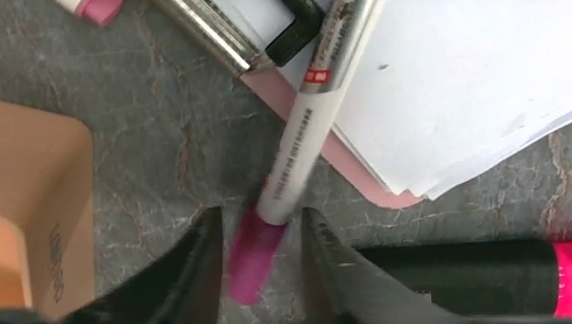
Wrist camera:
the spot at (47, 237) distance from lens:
5.0 in
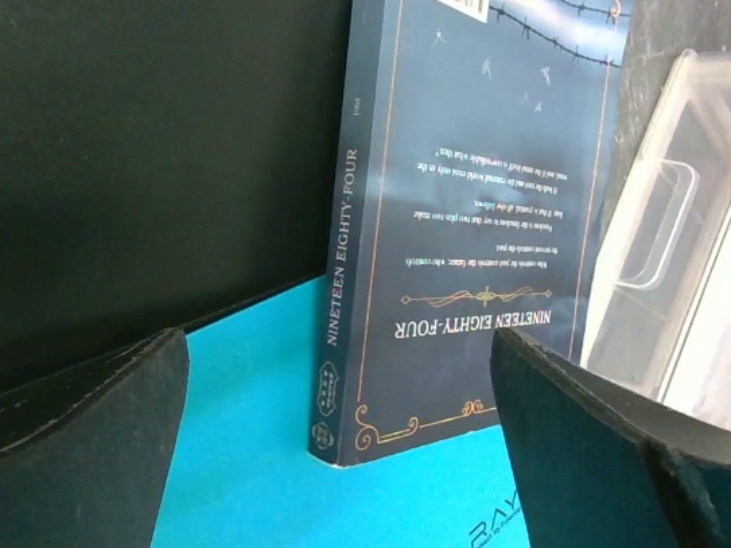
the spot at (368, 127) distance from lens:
7.4 in
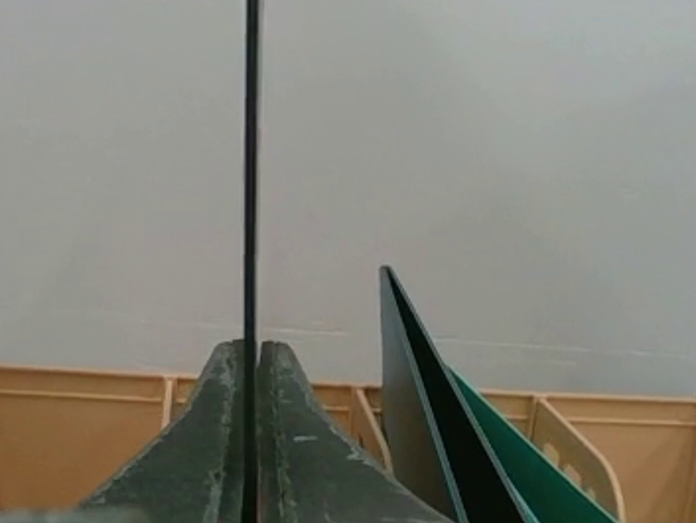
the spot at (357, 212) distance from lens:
22.3 in
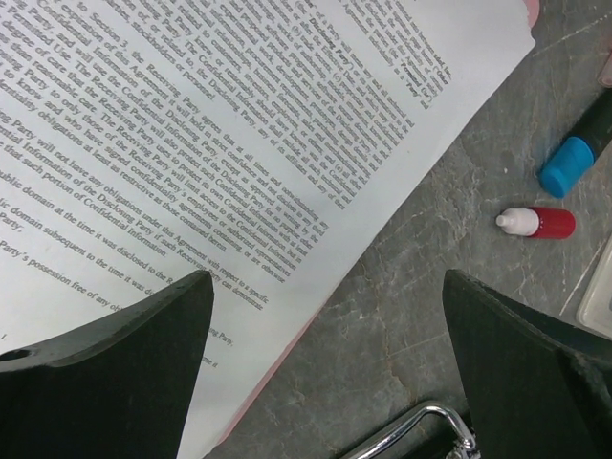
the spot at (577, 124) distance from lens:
10.4 in
